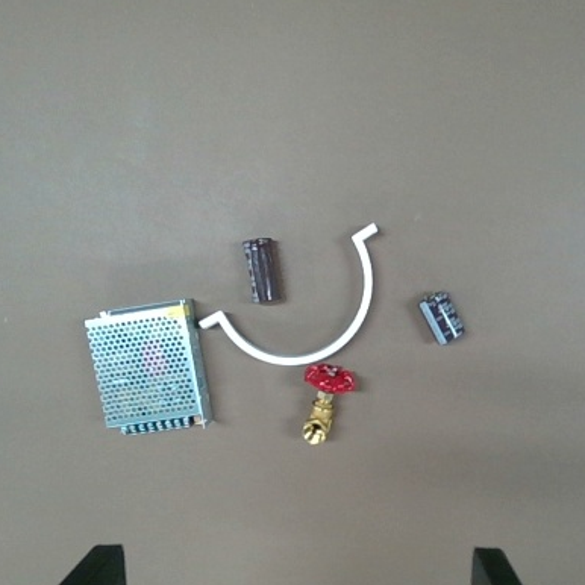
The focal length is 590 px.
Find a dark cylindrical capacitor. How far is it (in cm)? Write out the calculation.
Pixel: (261, 273)
Edge pixels: (258, 238), (267, 304)
Size in the image = sqrt((267 - 258)**2 + (304 - 238)**2) = 67 px
Physical size ~ 6.4 cm
Distance = focal length * physical size / size in the image = 590 * 6.4 / 67 = 56.4 cm
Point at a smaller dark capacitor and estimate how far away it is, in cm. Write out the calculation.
Pixel: (443, 317)
Edge pixels: (430, 295), (454, 339)
Size in the image = sqrt((454 - 430)**2 + (339 - 295)**2) = 50 px
Physical size ~ 4.8 cm
Distance = focal length * physical size / size in the image = 590 * 4.8 / 50 = 56.6 cm
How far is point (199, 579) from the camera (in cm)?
64.2
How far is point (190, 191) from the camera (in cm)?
58.5
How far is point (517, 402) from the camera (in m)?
0.61
